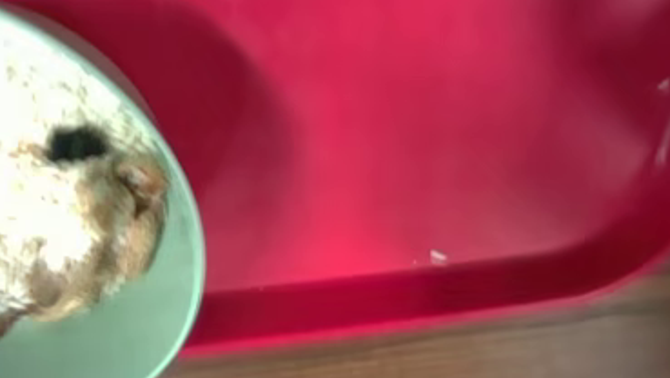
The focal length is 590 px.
Estimate, in the real 3D scene, the distance from the point at (108, 13) to the point at (222, 173).
A) 55 mm B) 34 mm
Answer: A
Estimate, in the real 3D scene, the distance from the point at (151, 333) to the point at (487, 280).
A) 215 mm B) 118 mm
Answer: B
Estimate, in the real 3D scene, the distance from the point at (572, 220) to the point at (480, 306).
A) 174 mm B) 112 mm C) 46 mm D) 72 mm
Answer: C
which one is more distant the point at (151, 333) or the point at (572, 220)
A) the point at (151, 333) B) the point at (572, 220)
Answer: B
What is the depth value of the point at (505, 102)?
A) 189 mm B) 57 mm C) 103 mm D) 31 mm
Answer: A
